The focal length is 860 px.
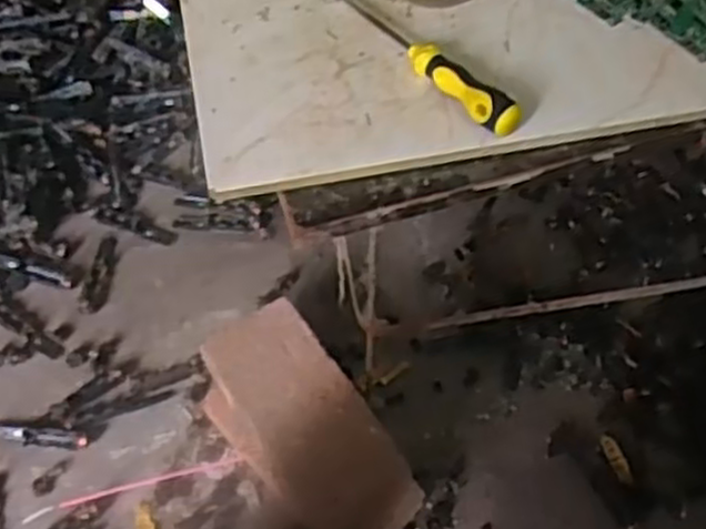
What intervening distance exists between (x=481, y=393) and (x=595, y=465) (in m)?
0.131

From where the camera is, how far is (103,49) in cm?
108.8

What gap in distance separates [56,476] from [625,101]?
0.625m

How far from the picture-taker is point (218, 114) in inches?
19.78

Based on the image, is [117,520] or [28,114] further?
[28,114]

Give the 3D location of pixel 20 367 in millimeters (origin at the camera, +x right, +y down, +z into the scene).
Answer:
(-335, 105, 887)

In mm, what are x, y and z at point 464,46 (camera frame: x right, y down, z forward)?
(69, -134, 530)

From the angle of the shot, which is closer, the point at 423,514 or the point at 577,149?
the point at 577,149

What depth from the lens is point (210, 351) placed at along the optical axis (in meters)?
0.810

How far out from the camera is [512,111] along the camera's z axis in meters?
0.479

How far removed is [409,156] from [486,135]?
4.7 cm

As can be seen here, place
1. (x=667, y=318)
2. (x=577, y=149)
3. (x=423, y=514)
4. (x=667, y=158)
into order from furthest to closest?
(x=667, y=158) → (x=667, y=318) → (x=423, y=514) → (x=577, y=149)

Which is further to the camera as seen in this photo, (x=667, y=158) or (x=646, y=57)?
(x=667, y=158)

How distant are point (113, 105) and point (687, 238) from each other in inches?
27.09

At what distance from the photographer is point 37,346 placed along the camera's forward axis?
0.899 metres

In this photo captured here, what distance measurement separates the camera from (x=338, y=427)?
756 millimetres

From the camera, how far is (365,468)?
2.462 ft

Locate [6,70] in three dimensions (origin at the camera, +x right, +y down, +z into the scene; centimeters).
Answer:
(-41.0, -23.0, 105.4)

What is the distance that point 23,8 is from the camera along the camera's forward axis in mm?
1112

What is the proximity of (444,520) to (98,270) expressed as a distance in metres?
0.459

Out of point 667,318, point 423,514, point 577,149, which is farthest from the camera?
point 667,318

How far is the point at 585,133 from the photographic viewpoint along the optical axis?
1.635 feet

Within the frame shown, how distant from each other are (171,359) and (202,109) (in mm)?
444
